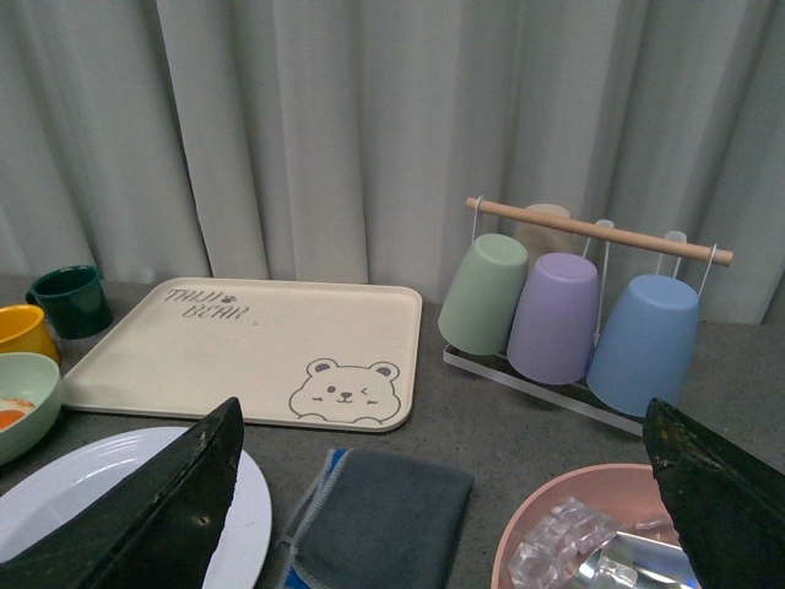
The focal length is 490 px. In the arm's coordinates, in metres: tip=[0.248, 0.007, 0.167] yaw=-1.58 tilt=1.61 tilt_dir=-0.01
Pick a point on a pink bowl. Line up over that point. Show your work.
Pink bowl: pixel (604, 491)
Spot straight below the gripper: below the picture
Gap right in the picture ≈ 0.122 m
Gap up in the picture ≈ 0.140 m
Picture right, in the arm's axes = (cos(yaw), sin(yaw)) = (cos(-1.58), sin(-1.58)) = (-0.009, -1.000)
Picture up, in the arm's axes = (-sin(yaw), cos(yaw)) = (1.000, -0.009)
Move = gap right · picture right + gap up · picture up = 0.122 · (-0.009, -1.000) + 0.140 · (1.000, -0.009) = (0.139, -0.123) m
Target = tip + move = (0.248, 0.007) + (0.139, -0.123) = (0.387, -0.116) m
Length of the move = √(0.139² + (-0.123)²) = 0.186 m
Lined up to begin with (within 0.02 m)? 0.186 ≥ 0.02, so no
